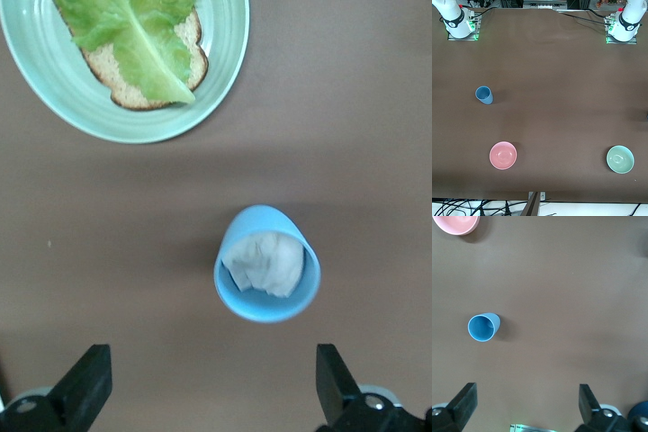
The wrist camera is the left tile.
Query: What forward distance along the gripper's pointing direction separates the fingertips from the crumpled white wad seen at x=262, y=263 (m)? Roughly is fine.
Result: 0.13 meters
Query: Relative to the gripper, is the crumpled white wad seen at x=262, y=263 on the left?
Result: no
